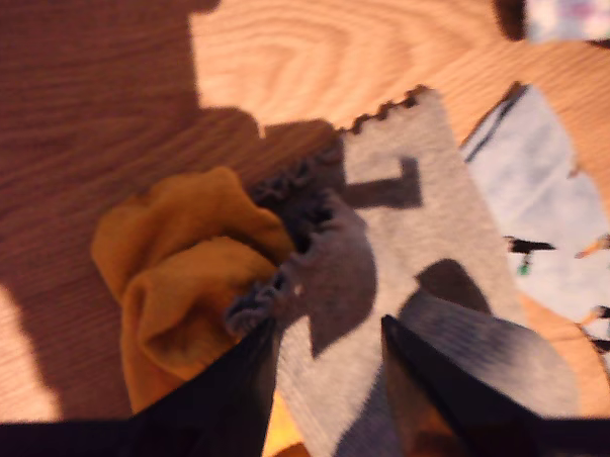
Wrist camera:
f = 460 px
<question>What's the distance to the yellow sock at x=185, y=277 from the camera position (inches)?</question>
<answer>5.5</answer>
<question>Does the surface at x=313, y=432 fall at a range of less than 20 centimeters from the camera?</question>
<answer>Yes.</answer>
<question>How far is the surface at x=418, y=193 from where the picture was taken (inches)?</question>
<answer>7.5</answer>
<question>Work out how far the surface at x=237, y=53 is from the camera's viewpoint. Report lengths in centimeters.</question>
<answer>17.4</answer>
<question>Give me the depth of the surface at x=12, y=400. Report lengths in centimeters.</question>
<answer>16.8</answer>
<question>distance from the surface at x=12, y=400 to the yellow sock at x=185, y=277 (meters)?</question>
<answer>0.088</answer>
